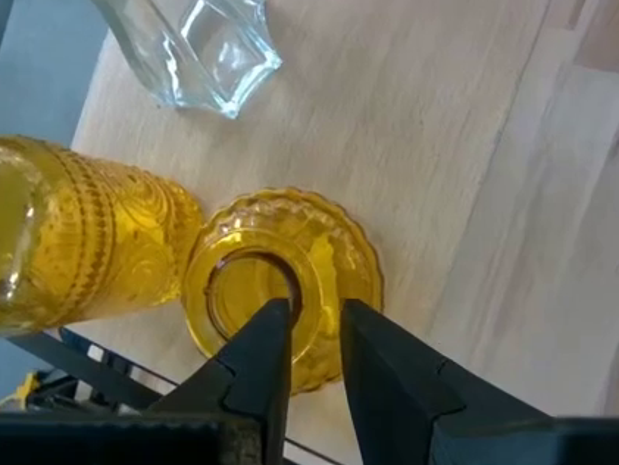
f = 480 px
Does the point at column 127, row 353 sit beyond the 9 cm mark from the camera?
yes
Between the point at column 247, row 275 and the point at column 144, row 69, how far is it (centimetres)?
11.3 cm
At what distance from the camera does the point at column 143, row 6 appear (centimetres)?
15.3 cm
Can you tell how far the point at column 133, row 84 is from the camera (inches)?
9.2 in
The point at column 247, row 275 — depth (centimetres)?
11.8 cm
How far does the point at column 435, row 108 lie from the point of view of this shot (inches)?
7.8 in
